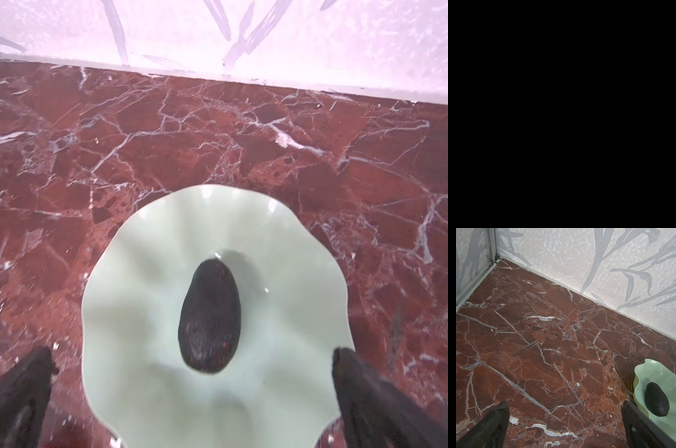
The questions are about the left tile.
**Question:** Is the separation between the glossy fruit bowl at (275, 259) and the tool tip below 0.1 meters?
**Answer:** no

